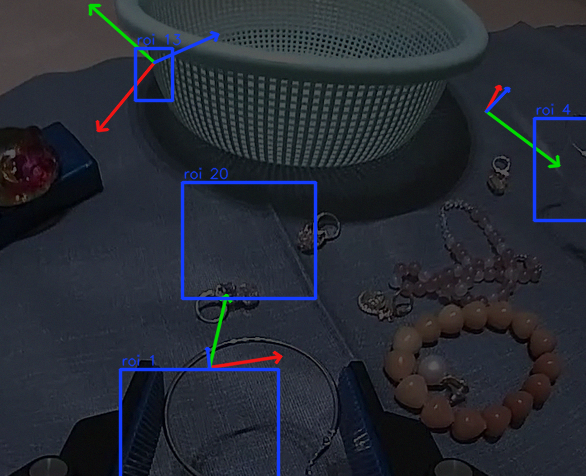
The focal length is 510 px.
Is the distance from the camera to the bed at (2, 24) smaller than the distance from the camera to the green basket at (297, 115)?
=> No
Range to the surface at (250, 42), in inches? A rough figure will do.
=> ~14 inches
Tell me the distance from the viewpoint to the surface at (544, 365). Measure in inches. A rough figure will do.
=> ~7 inches
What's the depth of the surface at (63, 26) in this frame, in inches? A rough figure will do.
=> ~16 inches
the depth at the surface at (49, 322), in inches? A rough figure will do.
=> ~8 inches
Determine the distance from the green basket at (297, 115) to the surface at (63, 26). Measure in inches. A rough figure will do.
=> ~12 inches
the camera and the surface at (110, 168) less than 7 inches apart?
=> No
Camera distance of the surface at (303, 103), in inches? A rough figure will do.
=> ~8 inches
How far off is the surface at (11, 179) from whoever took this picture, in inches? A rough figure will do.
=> ~8 inches
